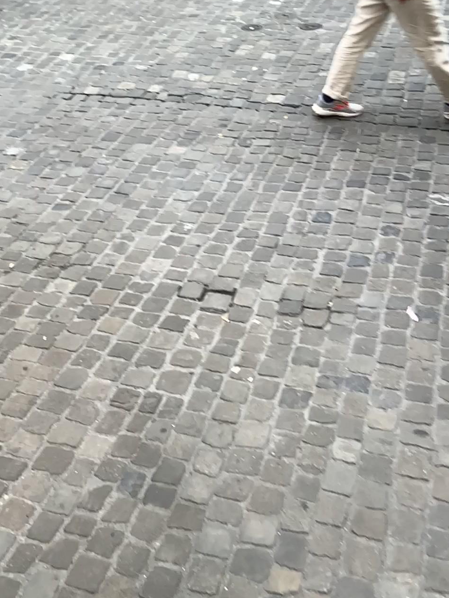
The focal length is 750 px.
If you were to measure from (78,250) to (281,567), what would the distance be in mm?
1743

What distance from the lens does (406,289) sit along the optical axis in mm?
2933

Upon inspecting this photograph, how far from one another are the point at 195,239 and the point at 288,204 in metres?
0.51

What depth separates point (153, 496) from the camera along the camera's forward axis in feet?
7.18

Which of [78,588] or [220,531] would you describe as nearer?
[78,588]

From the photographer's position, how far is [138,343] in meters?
2.75

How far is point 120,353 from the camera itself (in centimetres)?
270

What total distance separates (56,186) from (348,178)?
4.75ft

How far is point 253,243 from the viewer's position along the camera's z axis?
10.7 ft

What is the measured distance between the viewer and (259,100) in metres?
4.54

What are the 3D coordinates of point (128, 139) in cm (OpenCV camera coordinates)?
(-54, -89, 417)

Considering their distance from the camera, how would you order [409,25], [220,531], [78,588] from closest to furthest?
[78,588] → [220,531] → [409,25]

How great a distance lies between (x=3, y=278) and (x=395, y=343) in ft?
5.19

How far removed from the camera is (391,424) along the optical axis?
7.79 ft

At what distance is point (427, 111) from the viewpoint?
14.3 ft

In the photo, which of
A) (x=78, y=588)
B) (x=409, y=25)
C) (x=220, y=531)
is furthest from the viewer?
(x=409, y=25)

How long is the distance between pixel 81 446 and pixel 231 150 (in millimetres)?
2126

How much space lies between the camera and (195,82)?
4823 millimetres

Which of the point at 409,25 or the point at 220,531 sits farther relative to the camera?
the point at 409,25

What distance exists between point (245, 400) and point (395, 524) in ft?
2.12

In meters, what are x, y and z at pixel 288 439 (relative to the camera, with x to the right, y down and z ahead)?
(0.20, 0.43, 2.35)

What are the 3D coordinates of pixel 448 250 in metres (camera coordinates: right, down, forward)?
(0.94, -0.20, 3.14)
